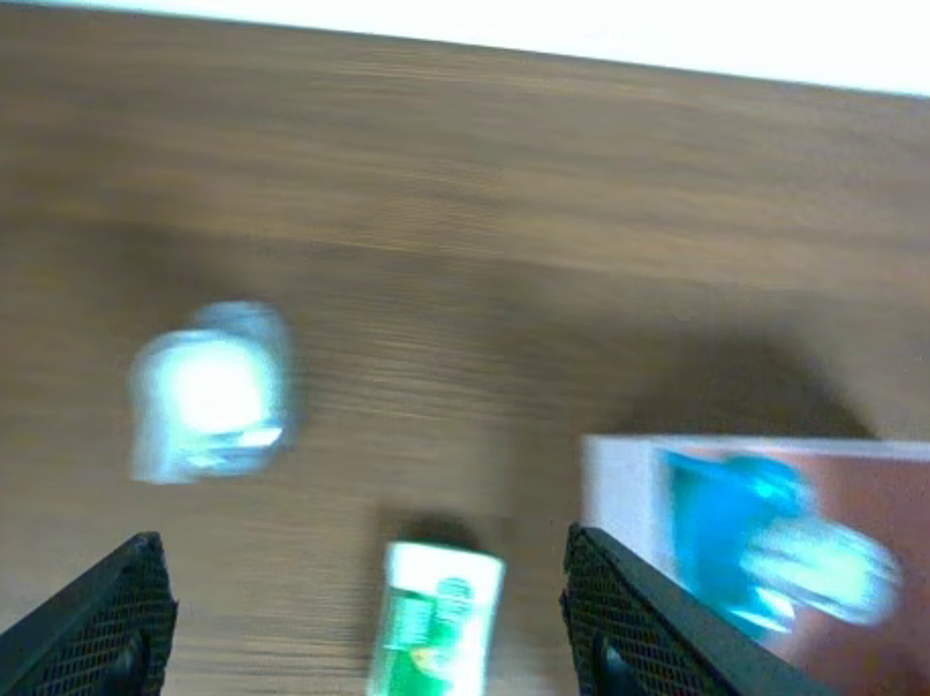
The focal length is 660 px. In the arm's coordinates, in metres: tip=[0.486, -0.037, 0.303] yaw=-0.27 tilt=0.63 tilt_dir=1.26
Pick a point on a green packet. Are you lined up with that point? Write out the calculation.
Green packet: pixel (443, 581)
Where the gripper would land if it went straight down: (358, 474)
Error right in the picture ≈ 0.048 m
Error up in the picture ≈ -0.058 m
Picture right, in the arm's axes = (cos(yaw), sin(yaw)) = (cos(-0.27), sin(-0.27)) = (0.964, -0.267)
Picture up, in the arm's axes = (-sin(yaw), cos(yaw)) = (0.267, 0.964)
Move = error right × picture right + error up × picture up = 0.048 × (0.964, -0.267) + (-0.058) × (0.267, 0.964) = (0.031, -0.069) m
Target = tip + move = (0.486, -0.037) + (0.031, -0.069) = (0.517, -0.106) m
Distance to move = √(0.031² + (-0.069)²) = 0.076 m
Lined up (within 0.02 m)? 0.076 ≥ 0.02, so no
